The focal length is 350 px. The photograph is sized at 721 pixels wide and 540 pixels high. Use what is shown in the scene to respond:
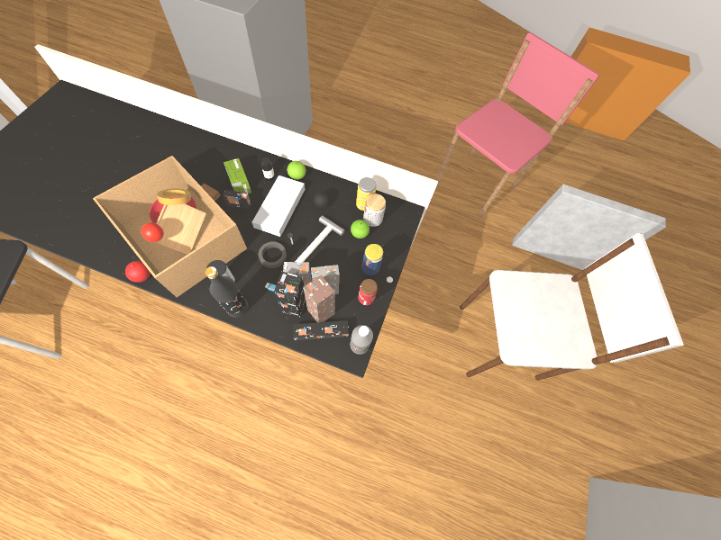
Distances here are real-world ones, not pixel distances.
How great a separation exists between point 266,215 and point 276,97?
0.937m

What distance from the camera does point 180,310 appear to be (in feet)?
6.257

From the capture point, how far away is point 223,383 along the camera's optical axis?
5.789 ft

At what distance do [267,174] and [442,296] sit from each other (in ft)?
3.921

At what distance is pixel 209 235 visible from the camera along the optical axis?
4.442ft

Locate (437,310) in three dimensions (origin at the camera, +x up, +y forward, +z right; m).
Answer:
(-0.237, 2.018, 0.445)

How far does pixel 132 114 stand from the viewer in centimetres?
159.2

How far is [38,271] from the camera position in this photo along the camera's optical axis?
1.943 m

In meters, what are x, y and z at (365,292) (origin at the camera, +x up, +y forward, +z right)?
(-0.078, 1.180, 0.017)

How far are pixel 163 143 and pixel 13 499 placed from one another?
1668 millimetres

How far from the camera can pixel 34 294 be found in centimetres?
188.6

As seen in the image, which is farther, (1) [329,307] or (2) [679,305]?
(2) [679,305]

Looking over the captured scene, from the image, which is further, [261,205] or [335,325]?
[261,205]

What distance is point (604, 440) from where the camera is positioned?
70.18 inches

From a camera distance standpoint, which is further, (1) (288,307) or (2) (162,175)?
(2) (162,175)

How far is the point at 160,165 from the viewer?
1284mm

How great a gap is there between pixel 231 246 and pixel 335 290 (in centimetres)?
40.9
